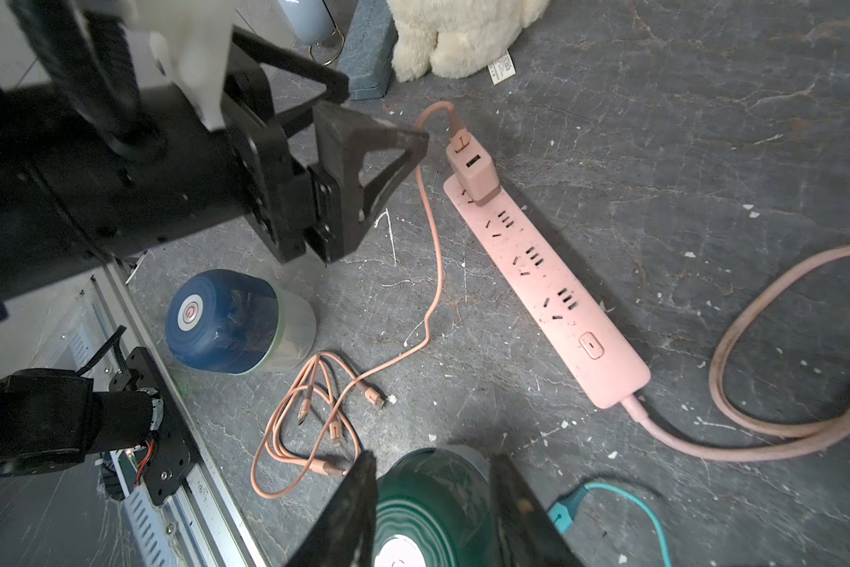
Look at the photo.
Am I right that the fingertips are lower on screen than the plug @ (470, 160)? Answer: yes
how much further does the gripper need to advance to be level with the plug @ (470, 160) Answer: ~209 millimeters
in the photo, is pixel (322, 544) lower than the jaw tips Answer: yes
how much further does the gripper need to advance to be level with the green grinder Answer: ~31 millimeters
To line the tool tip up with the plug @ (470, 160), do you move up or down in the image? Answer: up
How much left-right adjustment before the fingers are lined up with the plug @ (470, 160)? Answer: 25 millimeters right
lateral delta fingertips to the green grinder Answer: 3 millimeters left
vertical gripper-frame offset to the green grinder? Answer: 89 millimeters down
